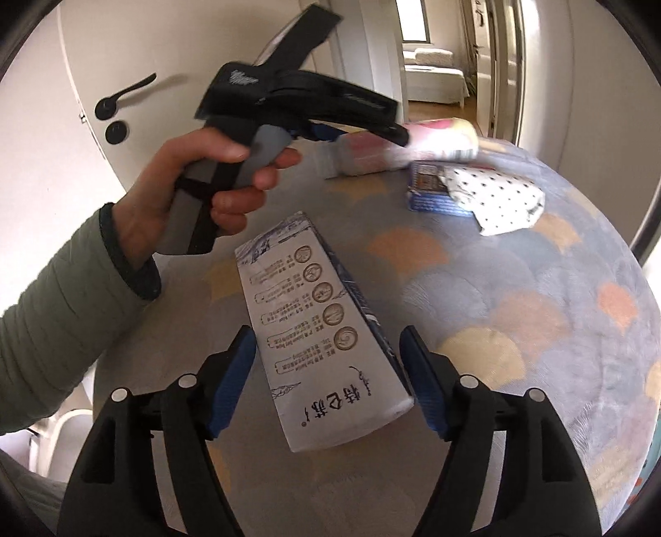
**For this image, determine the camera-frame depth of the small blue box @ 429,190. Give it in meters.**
0.196 m

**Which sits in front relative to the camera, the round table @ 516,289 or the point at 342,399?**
the point at 342,399

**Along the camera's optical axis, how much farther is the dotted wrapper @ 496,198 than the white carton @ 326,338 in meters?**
0.051 m

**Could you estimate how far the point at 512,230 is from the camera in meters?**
0.171 m

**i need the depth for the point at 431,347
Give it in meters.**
0.135 m

